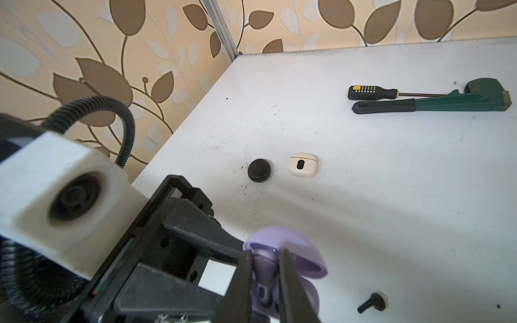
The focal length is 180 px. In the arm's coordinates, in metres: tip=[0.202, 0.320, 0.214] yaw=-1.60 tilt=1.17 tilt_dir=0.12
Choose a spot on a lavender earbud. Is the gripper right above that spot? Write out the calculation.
Lavender earbud: pixel (264, 268)
Where the gripper would land: (311, 291)
Gap right in the image ≈ 0.000 m
Gap up in the image ≈ -0.004 m
Image right, in the arm's axes = (cos(yaw), sin(yaw)) = (cos(-1.60), sin(-1.60)) = (-0.029, -1.000)
Image up, in the arm's axes = (-sin(yaw), cos(yaw)) = (1.000, -0.029)
Move = gap right × image right + gap up × image up = 0.000 × (-0.029, -1.000) + (-0.004) × (1.000, -0.029) = (-0.004, 0.000) m
New position = tip + move = (0.202, 0.320) + (-0.004, 0.000) = (0.198, 0.320) m
Distance to move = √((-0.004)² + 0.000²) = 0.004 m
Lined up (within 0.02 m)? 0.004 < 0.02, so yes
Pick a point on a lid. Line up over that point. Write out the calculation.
Lid: pixel (296, 252)
Where the gripper would land: (311, 291)
Gap right in the image ≈ 0.017 m (measured in the arm's xy plane; from this camera angle, the point appears left of the landing spot)
Gap up in the image ≈ 0.002 m
Image right, in the arm's axes = (cos(yaw), sin(yaw)) = (cos(-1.60), sin(-1.60)) = (-0.029, -1.000)
Image up, in the arm's axes = (-sin(yaw), cos(yaw)) = (1.000, -0.029)
Move = gap right × image right + gap up × image up = 0.017 × (-0.029, -1.000) + 0.002 × (1.000, -0.029) = (0.002, -0.017) m
New position = tip + move = (0.202, 0.320) + (0.002, -0.017) = (0.204, 0.303) m
Distance to move = √(0.002² + (-0.017)²) = 0.017 m
Lined up already (within 0.02 m)? 0.017 < 0.02, so yes
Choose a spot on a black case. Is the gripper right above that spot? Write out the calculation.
Black case: pixel (259, 169)
Where the gripper would land: (311, 291)
Gap right in the image ≈ -0.071 m
Gap up in the image ≈ 0.190 m
Image right, in the arm's axes = (cos(yaw), sin(yaw)) = (cos(-1.60), sin(-1.60)) = (-0.029, -1.000)
Image up, in the arm's axes = (-sin(yaw), cos(yaw)) = (1.000, -0.029)
Move = gap right × image right + gap up × image up = -0.071 × (-0.029, -1.000) + 0.190 × (1.000, -0.029) = (0.192, 0.065) m
New position = tip + move = (0.202, 0.320) + (0.192, 0.065) = (0.394, 0.385) m
Distance to move = √(0.192² + 0.065²) = 0.203 m
Lined up (within 0.02 m)? 0.203 ≥ 0.02, so no
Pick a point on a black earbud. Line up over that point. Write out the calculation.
Black earbud: pixel (373, 302)
Where the gripper would land: (311, 291)
Gap right in the image ≈ 0.072 m
Gap up in the image ≈ -0.013 m
Image right, in the arm's axes = (cos(yaw), sin(yaw)) = (cos(-1.60), sin(-1.60)) = (-0.029, -1.000)
Image up, in the arm's axes = (-sin(yaw), cos(yaw)) = (1.000, -0.029)
Move = gap right × image right + gap up × image up = 0.072 × (-0.029, -1.000) + (-0.013) × (1.000, -0.029) = (-0.015, -0.072) m
New position = tip + move = (0.202, 0.320) + (-0.015, -0.072) = (0.187, 0.248) m
Distance to move = √((-0.015)² + (-0.072)²) = 0.074 m
Lined up already (within 0.02 m)? 0.074 ≥ 0.02, so no
